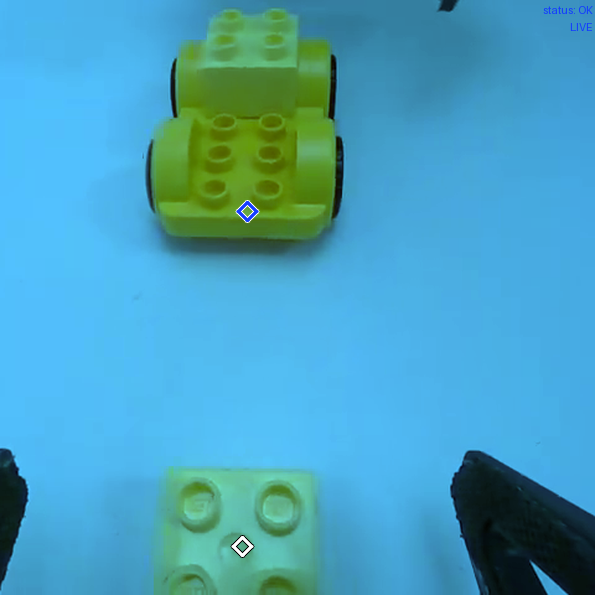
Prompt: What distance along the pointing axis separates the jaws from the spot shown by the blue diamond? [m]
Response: 0.072m

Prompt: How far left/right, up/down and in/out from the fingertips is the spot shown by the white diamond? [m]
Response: right: 0.001m, down: 0.013m, back: 0.005m

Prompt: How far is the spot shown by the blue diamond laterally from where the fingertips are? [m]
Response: right: 0.004m

